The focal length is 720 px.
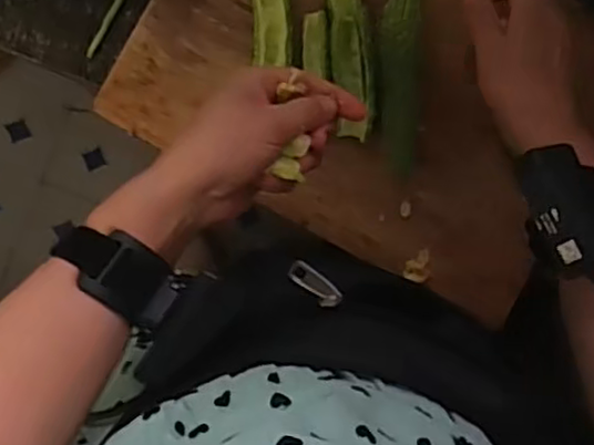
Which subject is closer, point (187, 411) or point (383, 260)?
point (187, 411)

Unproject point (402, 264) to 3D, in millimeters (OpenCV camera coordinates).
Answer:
(87, 34, 584)

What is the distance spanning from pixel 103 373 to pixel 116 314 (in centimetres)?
3.3

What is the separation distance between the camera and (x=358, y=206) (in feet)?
1.890

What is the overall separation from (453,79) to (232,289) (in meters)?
0.286

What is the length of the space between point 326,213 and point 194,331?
0.202 meters

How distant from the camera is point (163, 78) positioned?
0.560 m

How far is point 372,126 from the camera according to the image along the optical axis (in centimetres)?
55.8

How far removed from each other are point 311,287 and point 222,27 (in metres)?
0.239

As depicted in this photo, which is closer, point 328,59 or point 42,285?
point 42,285

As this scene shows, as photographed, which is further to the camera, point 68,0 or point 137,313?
point 68,0

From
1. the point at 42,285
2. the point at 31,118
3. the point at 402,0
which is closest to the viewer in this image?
the point at 42,285

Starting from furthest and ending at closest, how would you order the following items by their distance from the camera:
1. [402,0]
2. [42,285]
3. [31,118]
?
[31,118], [402,0], [42,285]

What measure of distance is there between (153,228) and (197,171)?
0.127 feet

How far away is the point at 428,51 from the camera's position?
57.3 centimetres

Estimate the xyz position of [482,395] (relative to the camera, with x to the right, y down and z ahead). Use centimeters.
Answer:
(12.0, 11.2, 46.1)

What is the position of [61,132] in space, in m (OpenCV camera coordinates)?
(-0.413, -0.160, 1.282)

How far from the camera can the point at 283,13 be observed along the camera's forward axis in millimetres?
551

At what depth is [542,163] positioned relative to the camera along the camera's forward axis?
379 mm

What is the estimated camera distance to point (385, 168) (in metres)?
0.569

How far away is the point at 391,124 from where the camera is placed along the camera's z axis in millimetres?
560

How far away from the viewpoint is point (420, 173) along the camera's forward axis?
581mm

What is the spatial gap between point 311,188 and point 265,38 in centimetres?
12.2
